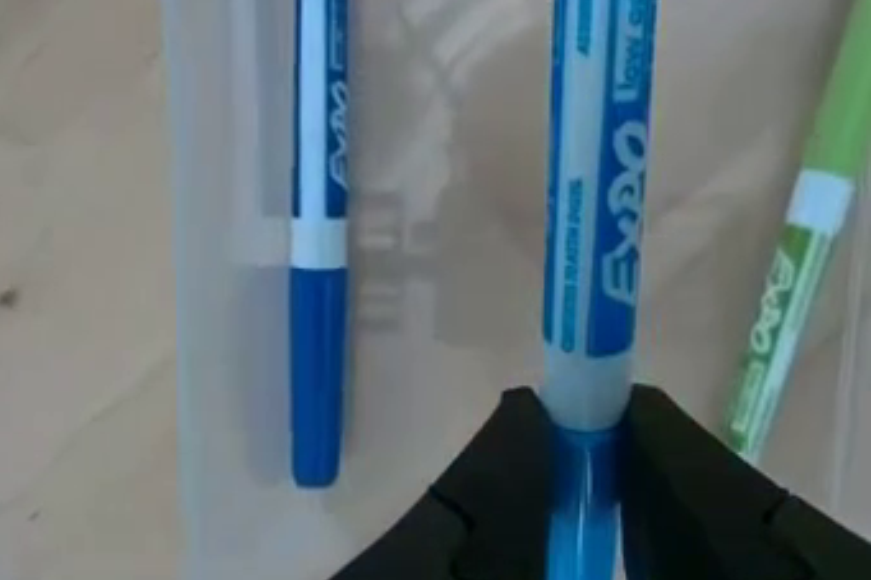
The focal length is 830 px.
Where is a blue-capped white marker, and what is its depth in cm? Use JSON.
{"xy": [318, 154], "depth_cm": 16.5}
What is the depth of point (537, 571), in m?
0.07
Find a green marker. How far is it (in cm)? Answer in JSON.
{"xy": [823, 231], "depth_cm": 16.6}
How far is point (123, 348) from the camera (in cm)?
18.4
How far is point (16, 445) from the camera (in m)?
0.19
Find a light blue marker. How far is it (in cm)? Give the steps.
Pixel: (593, 231)
Edge pixels: (547, 252), (639, 256)
Size in the image = √((639 - 547)² + (256 - 252)²) = 92 px
True size ≈ 1.0 cm
Depth = focal length · true size / size in the image = 830 · 1.0 / 92 = 9.0 cm
